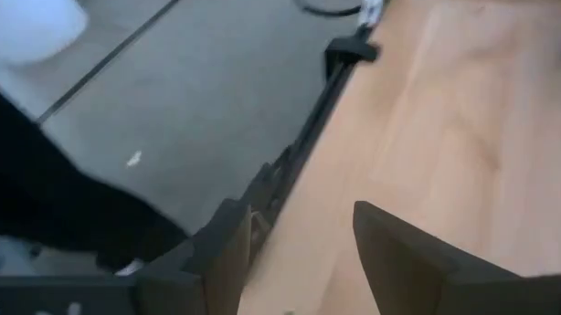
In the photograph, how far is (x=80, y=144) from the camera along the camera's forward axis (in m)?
1.446

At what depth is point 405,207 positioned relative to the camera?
9.29 inches

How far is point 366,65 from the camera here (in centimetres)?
33.6

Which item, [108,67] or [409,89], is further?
[108,67]

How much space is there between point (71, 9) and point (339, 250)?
9.086ft

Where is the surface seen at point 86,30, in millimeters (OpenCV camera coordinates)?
(-1439, -942, 2180)

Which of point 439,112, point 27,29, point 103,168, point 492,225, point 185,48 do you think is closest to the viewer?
point 492,225

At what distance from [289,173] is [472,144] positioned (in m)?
0.162

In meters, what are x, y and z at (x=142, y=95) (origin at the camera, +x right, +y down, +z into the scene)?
(-0.729, -0.327, 1.556)

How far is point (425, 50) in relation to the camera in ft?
1.100

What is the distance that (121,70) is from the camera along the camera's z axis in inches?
68.19

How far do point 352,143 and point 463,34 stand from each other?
202mm

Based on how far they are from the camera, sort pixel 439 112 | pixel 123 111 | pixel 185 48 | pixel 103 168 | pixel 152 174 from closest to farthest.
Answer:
pixel 439 112 → pixel 152 174 → pixel 103 168 → pixel 123 111 → pixel 185 48

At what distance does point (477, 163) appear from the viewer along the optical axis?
0.812ft

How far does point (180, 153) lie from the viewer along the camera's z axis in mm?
1182

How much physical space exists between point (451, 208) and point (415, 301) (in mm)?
191

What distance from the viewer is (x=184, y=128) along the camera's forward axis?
1273mm

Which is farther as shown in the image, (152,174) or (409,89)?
(152,174)

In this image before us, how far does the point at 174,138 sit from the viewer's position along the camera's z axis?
125.3 centimetres

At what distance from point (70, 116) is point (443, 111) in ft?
6.049

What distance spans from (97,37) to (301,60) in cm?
228.9

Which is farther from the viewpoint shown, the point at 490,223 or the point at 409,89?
the point at 409,89

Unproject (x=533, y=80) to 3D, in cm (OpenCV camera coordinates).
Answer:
(24.4, -7.4, 28.7)
